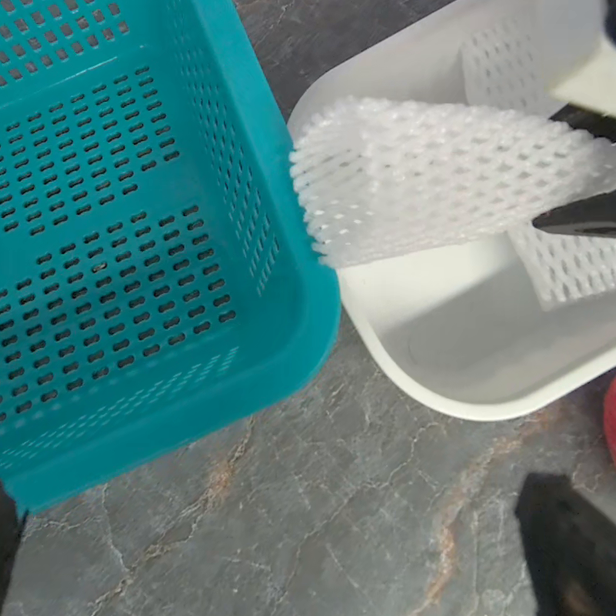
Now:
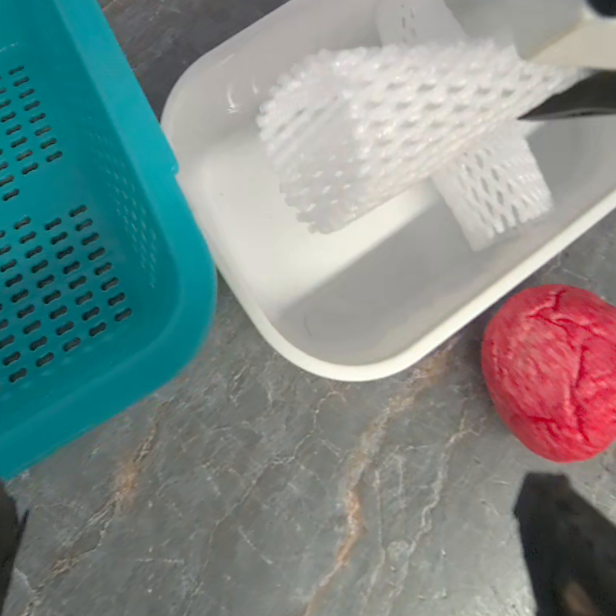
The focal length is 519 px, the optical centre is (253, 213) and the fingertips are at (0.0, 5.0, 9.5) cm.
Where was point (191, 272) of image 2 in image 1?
[315, 288]
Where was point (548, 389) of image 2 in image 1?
out of view
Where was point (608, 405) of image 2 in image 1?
out of view
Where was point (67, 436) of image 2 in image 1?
[191, 436]
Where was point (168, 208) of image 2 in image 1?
[290, 218]
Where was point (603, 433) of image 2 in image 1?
out of view
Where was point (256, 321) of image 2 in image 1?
[366, 338]
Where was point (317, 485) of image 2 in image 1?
[411, 516]
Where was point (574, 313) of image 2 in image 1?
out of view
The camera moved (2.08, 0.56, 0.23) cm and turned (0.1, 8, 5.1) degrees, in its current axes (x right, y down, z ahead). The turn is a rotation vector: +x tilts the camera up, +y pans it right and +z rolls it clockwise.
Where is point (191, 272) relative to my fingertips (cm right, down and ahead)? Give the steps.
Same point in image 1: (315, 288)
Lens distortion: small
Corrected for the turn = (315, 288) rotated by (-0.1, -8, -5.1) degrees = (249, 286)
Disparity in x = 249 - 191 = 58 px
Pixels from centre = 249 - 253 = -4 px
Depth = (focal length * move right - pixels from centre * move ahead) / disparity = (519 * 2.08 - (-4) * 0.23) / 58 = (1079.52 - (-0.92)) / 58 = 1080.44 / 58 = 18.6 cm
Right of the camera = (x - centre x) * depth / focal length = (191 - 253) * 18.6 / 519 = -2.2 cm
Down from the camera = (y - centre y) * depth / focal length = (272 - 213) * 18.6 / 519 = 2.1 cm
Offset = (right, down, depth) - fingertips = (-2.2, 2.1, 18.6) - (0.0, 5.0, 9.5) = (-2.2, -2.9, 9.1) cm
Between the fingers? no
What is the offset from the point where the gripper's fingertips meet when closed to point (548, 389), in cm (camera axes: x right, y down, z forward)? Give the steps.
Same point in image 1: out of view, so can't triangulate
Depth ≈ 21.5 cm
Right of the camera ≈ 12.2 cm
Down from the camera ≈ 6.8 cm
Offset = (right, down, depth) - fingertips = (12.2, 6.8, 21.5) - (0.0, 5.0, 9.5) = (12.2, 1.8, 12.0) cm
Between the fingers? no
